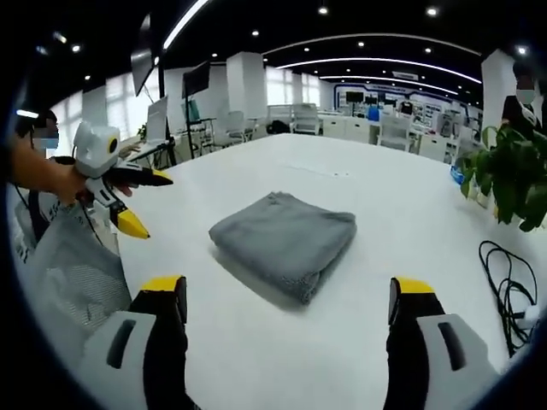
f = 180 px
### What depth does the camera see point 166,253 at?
28 centimetres

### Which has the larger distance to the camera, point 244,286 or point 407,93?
point 407,93

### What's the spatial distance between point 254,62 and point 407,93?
534 centimetres

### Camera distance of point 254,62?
381 centimetres

